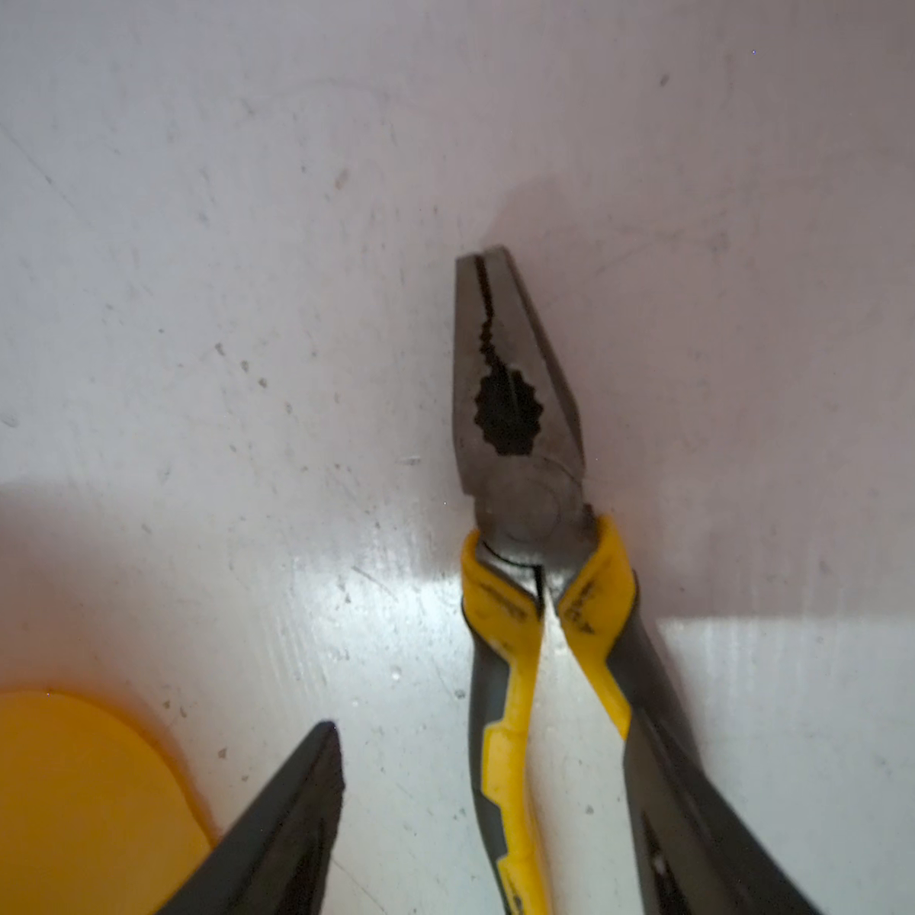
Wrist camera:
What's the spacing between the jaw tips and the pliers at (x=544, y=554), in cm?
It's 3.5 cm.
